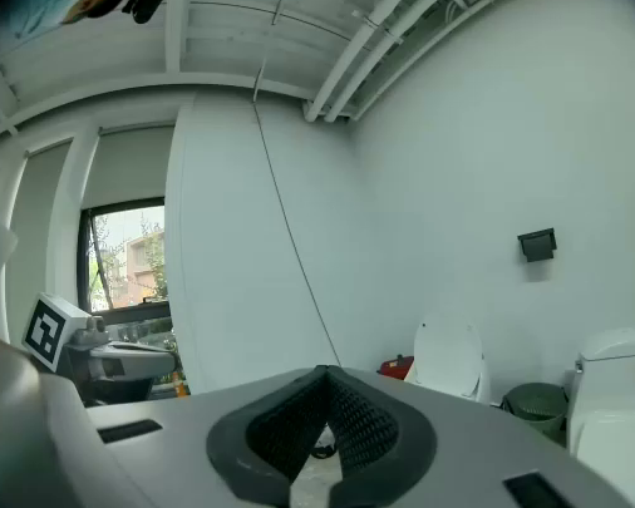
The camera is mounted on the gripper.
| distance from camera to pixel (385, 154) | 149.4 cm. |
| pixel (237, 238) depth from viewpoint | 112.3 cm. |
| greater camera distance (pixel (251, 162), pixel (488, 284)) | Pixel (251, 162). |
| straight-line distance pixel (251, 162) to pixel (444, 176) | 132.5 cm. |
